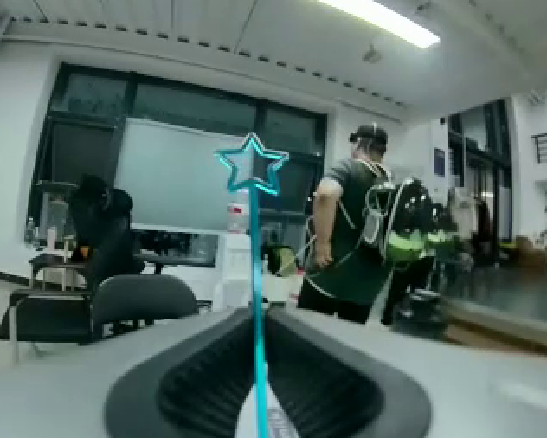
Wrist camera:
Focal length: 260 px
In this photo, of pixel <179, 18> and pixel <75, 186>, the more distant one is pixel <75, 186>.
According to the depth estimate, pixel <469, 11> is 1.40 m from the camera.
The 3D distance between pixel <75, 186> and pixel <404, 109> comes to 4.46 m.
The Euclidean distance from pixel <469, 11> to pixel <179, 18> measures 2.54 m.
